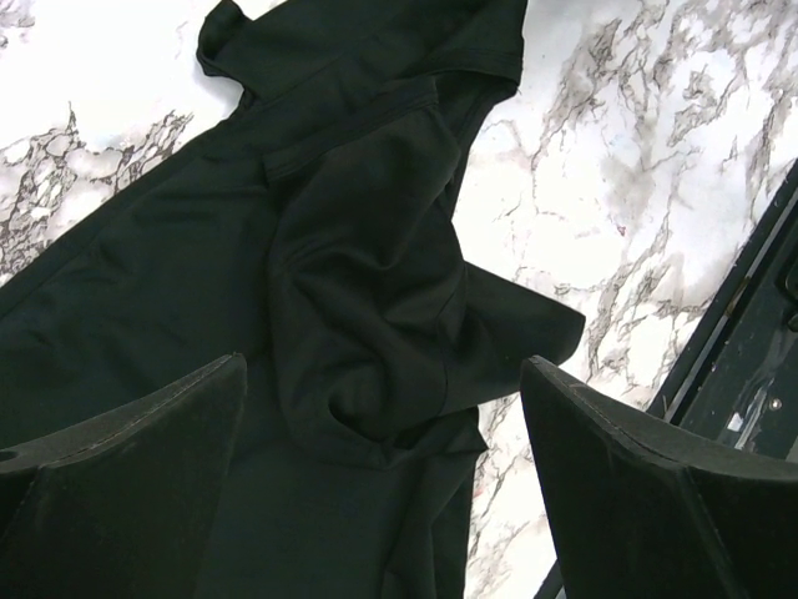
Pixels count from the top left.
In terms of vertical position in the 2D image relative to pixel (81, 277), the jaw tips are further down.
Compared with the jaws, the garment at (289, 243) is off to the left.
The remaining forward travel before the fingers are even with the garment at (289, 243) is 0.10 m.
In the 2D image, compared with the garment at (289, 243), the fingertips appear lower.
